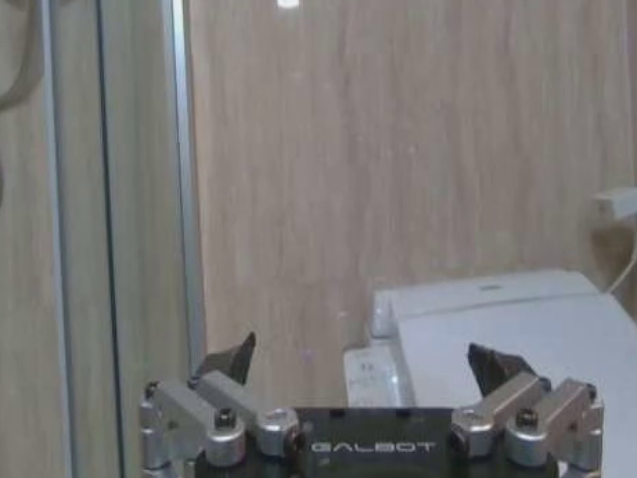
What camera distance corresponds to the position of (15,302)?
1054 mm

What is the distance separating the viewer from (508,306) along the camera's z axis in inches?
30.59

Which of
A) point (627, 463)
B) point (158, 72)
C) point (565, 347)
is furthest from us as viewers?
point (158, 72)

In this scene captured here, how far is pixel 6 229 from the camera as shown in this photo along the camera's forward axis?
1.055m

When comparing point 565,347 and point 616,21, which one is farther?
point 616,21

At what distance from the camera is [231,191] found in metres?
1.099

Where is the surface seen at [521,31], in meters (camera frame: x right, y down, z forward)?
(0.522, -0.401, 1.118)

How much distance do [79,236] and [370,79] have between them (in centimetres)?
71.7

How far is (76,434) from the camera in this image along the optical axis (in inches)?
24.71

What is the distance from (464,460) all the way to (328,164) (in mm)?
994

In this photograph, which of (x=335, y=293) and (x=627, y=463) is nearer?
(x=627, y=463)

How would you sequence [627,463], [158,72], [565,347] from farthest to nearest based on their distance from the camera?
[158,72] > [565,347] > [627,463]

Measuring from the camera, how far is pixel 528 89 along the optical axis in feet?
3.643

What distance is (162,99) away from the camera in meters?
1.016

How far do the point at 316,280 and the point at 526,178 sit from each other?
1.836ft

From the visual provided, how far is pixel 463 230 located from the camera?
1092 millimetres

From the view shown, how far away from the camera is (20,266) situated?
41.47 inches

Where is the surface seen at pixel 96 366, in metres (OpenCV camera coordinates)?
(-0.313, 0.134, 0.663)

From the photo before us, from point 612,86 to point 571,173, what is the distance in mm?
212

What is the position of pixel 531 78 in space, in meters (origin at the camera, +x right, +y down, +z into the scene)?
(0.544, -0.308, 1.112)

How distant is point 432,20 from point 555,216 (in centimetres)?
48.5

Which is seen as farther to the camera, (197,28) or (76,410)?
(197,28)

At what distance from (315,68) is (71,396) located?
0.749 meters
